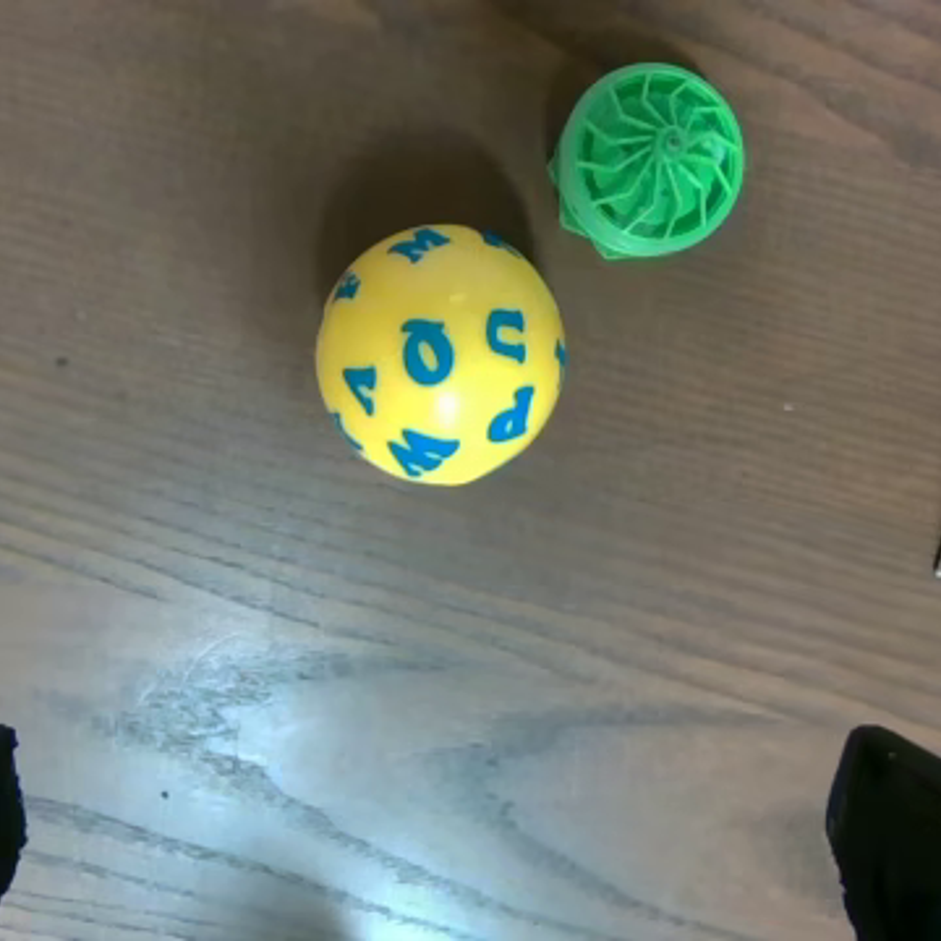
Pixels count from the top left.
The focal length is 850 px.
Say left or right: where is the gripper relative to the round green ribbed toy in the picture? left
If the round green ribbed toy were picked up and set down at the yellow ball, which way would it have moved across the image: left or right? left
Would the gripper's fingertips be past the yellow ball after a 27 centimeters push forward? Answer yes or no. yes
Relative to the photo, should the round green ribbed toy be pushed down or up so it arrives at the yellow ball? down
